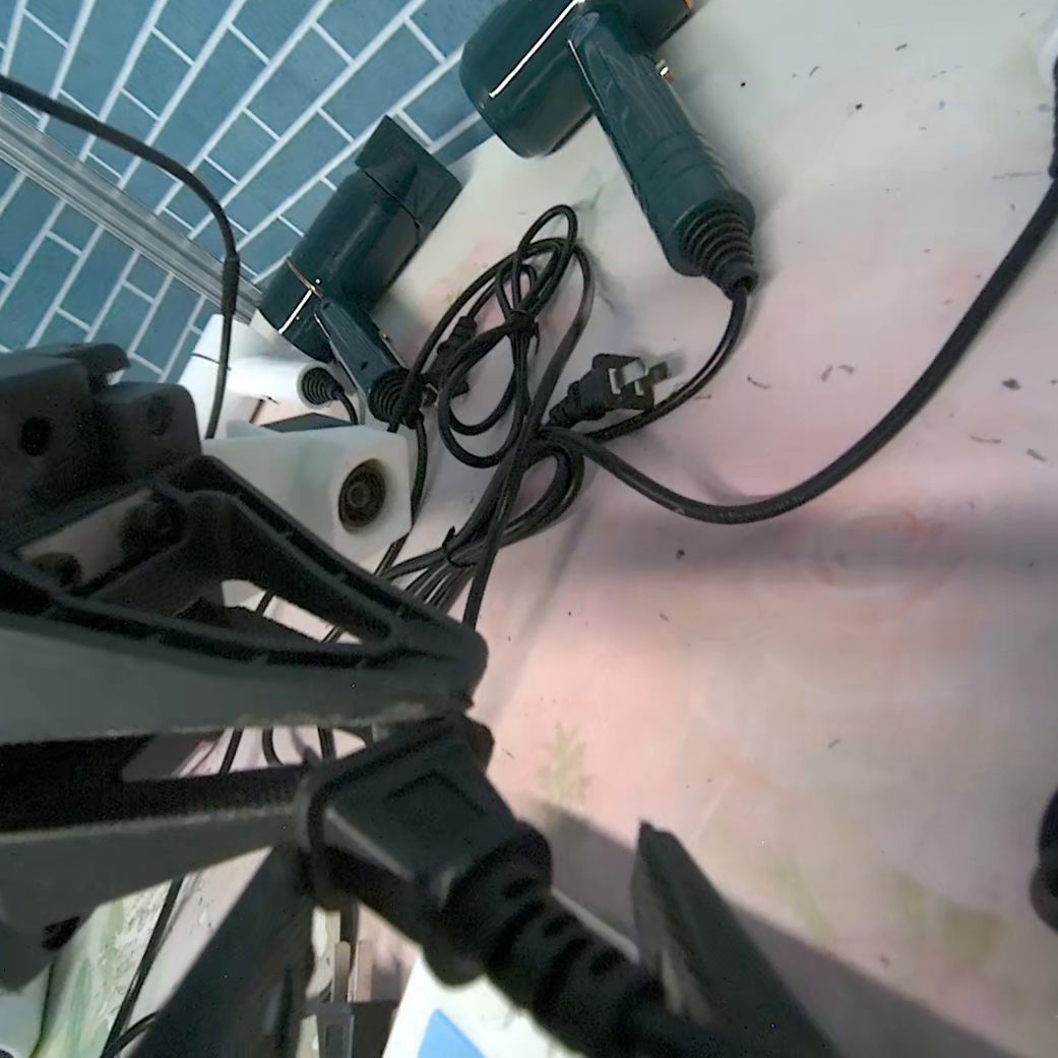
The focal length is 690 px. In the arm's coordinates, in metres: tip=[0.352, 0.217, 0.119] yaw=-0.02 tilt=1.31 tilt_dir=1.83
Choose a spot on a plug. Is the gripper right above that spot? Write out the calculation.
Plug: pixel (620, 382)
Going straight down, the gripper lands at: (459, 859)
Offset right in the picture ≈ -0.002 m
Offset up in the picture ≈ 0.162 m
Picture right, in the arm's axes = (cos(yaw), sin(yaw)) = (cos(-0.02), sin(-0.02)) = (1.000, -0.020)
Picture up, in the arm's axes = (-sin(yaw), cos(yaw)) = (0.020, 1.000)
Move = offset right × picture right + offset up × picture up = -0.002 × (1.000, -0.020) + 0.162 × (0.020, 1.000) = (0.001, 0.162) m
Goal = tip + move = (0.352, 0.217) + (0.001, 0.162) = (0.353, 0.379) m
Distance to move = √(0.001² + 0.162²) = 0.162 m
Lined up (within 0.02 m)? 0.162 ≥ 0.02, so no
